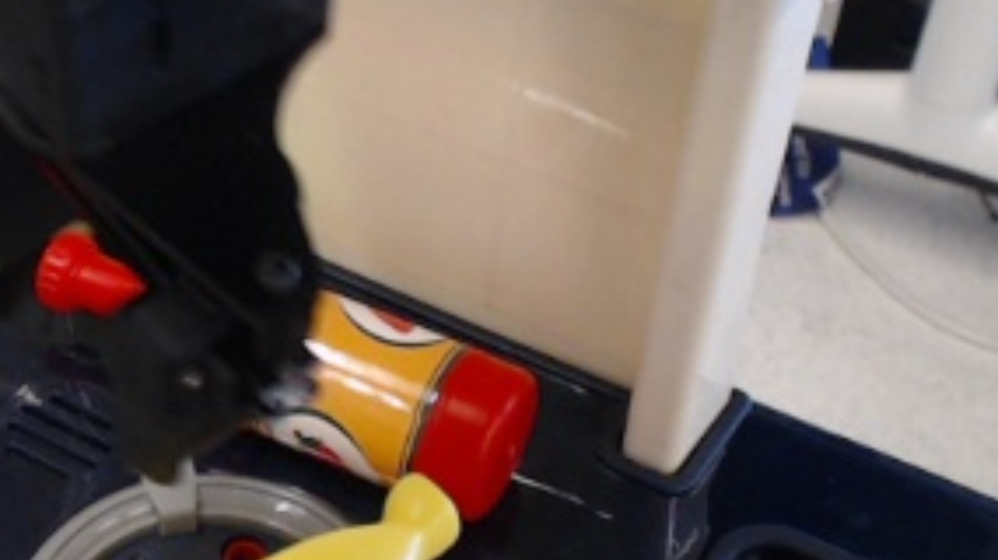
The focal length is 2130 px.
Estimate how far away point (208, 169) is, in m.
0.291
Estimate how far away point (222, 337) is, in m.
0.299
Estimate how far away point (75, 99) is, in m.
0.284
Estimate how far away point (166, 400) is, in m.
0.305
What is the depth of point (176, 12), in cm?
28.4
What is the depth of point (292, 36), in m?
0.305
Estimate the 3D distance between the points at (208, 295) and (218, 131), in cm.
2.3
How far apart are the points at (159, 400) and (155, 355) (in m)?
0.012
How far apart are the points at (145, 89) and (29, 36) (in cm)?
1.8
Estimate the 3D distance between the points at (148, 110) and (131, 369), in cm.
3.9
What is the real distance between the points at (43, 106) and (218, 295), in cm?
3.5
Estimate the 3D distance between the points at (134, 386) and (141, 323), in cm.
1.8
